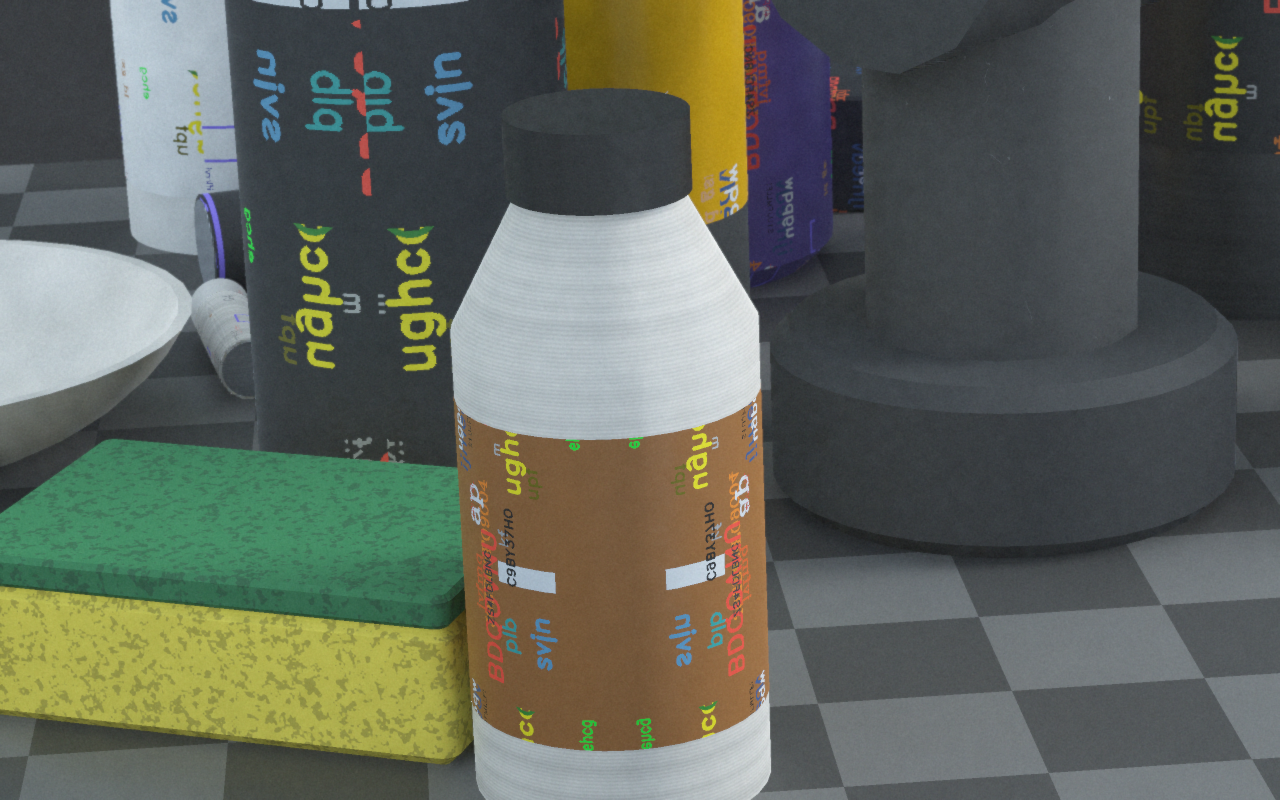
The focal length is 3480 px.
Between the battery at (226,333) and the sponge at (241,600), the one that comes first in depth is the sponge.
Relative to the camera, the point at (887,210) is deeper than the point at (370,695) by 9.0 cm.
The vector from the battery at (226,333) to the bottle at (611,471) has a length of 25.8 cm.
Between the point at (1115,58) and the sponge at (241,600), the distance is 20.1 cm.
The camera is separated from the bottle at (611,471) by 54.4 cm.
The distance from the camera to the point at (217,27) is 87.2 cm.
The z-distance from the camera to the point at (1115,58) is 66.6 cm.
